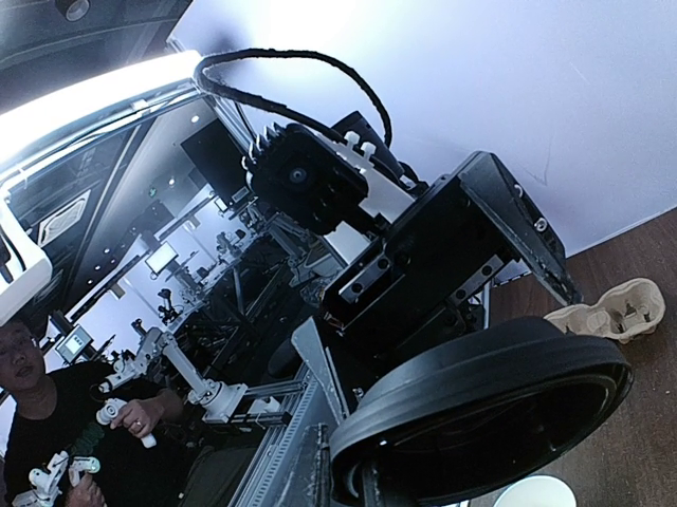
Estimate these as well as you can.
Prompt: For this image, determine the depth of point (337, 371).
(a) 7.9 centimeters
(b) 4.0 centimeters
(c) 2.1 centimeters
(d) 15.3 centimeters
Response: d

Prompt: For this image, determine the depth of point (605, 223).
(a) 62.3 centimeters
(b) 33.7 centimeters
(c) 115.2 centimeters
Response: a

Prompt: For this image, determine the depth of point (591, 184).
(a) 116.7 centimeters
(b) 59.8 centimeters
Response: b

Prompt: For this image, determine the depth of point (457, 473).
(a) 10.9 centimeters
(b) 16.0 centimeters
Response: a

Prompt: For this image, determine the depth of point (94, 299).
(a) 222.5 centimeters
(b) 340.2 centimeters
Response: b

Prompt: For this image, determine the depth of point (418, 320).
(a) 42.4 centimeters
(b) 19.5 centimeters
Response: b

